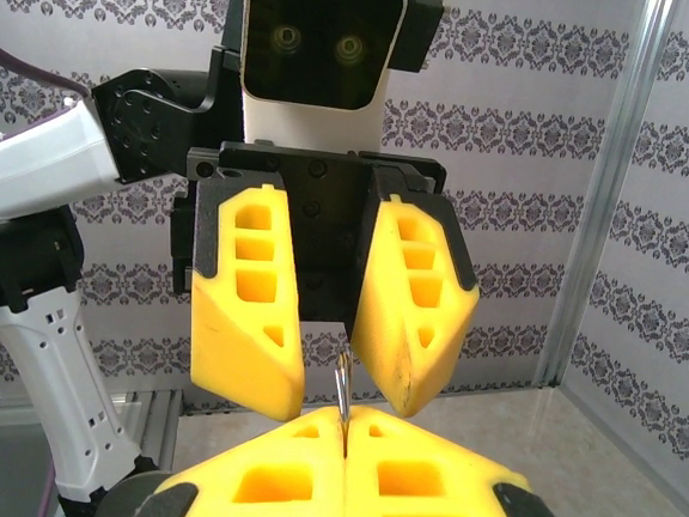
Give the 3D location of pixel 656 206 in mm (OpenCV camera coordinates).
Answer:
(506, -84, 755)

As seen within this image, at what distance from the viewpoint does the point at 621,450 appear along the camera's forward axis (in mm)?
781

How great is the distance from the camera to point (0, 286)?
1.194 feet

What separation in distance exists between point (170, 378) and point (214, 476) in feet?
2.63

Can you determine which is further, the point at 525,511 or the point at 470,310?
the point at 470,310

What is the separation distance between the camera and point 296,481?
73mm

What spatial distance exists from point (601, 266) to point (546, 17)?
44.7 centimetres

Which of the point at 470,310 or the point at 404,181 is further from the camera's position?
the point at 404,181

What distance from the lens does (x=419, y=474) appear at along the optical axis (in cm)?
7.2

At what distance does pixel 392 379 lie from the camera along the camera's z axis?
125 millimetres

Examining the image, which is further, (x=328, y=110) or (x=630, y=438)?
(x=630, y=438)

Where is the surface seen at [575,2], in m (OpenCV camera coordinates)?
(0.354, -0.391, 0.708)

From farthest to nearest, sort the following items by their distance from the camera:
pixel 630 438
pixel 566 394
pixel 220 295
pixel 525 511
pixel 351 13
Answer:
pixel 566 394
pixel 630 438
pixel 351 13
pixel 220 295
pixel 525 511

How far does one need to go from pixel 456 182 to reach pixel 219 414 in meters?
0.55

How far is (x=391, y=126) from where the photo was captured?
71.9 cm

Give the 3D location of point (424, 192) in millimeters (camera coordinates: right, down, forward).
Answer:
(27, -23, 161)

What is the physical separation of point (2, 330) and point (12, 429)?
1.379ft

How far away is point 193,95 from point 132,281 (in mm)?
542

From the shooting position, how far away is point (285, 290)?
117 mm

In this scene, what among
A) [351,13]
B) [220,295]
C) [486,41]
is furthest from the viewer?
[486,41]

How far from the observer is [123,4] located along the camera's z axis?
58.5 cm

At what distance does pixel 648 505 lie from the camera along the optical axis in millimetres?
670

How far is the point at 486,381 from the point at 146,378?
0.65 meters
